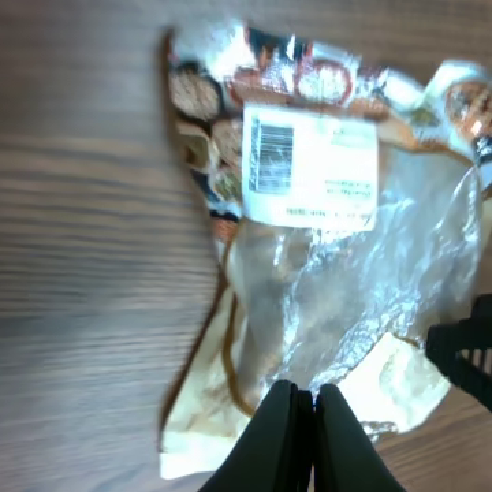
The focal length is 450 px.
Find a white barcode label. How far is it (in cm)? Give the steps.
Position in the image: (310, 152)
Endpoints: (242, 165), (376, 171)
Apparent size = √((376 − 242)² + (171 − 165)²) = 134 px
Physical size ≈ 4.8 cm
Distance = focal length × physical size ÷ apparent size = 450 × 4.8 ÷ 134 = 16.1 cm
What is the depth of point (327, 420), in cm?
7.4
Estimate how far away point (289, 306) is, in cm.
16.9
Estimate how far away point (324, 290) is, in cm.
17.0
